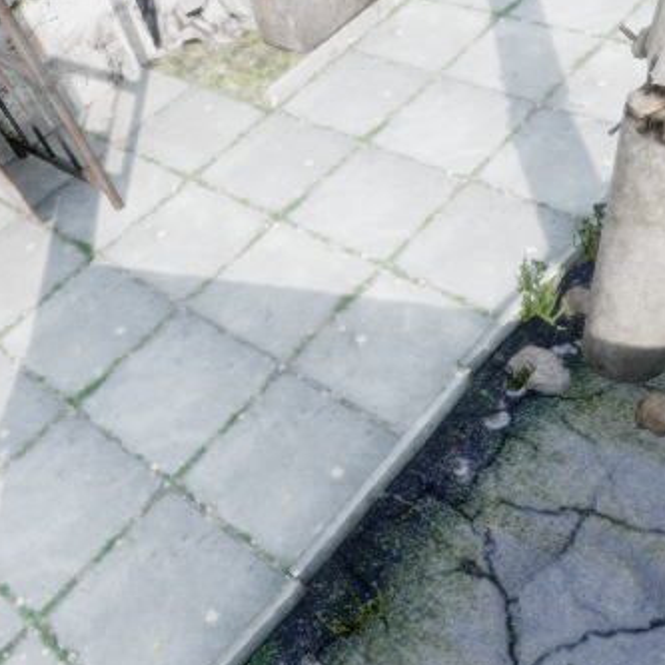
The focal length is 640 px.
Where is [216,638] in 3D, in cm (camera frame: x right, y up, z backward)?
(-58, -152, -300)

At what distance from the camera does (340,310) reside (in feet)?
14.1

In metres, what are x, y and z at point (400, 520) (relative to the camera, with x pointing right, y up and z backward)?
(0.36, -0.99, -3.21)

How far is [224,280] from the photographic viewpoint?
15.5 feet

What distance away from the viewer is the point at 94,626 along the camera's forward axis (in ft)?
10.4

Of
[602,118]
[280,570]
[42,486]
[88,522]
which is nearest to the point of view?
[280,570]

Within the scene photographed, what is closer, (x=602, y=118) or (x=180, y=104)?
(x=602, y=118)

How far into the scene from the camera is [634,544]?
2.86 meters

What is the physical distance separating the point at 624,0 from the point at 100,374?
537cm

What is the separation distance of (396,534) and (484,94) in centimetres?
385

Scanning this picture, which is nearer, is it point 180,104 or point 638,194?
point 638,194

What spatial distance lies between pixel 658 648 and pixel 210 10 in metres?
6.87

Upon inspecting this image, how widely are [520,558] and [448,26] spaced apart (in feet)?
16.6

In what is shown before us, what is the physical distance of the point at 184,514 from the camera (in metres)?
3.52

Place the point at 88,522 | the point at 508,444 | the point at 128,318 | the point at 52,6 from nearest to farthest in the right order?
1. the point at 508,444
2. the point at 88,522
3. the point at 128,318
4. the point at 52,6

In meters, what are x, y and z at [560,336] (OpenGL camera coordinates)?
(1.36, -0.04, -3.78)

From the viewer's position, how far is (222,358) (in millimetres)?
4231

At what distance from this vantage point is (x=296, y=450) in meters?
3.64

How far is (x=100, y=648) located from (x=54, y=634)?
0.95 ft

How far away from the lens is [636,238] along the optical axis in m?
2.84

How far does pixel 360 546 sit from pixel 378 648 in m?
0.53

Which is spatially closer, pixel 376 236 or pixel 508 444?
pixel 508 444

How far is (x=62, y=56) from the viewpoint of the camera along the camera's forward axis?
6415 millimetres
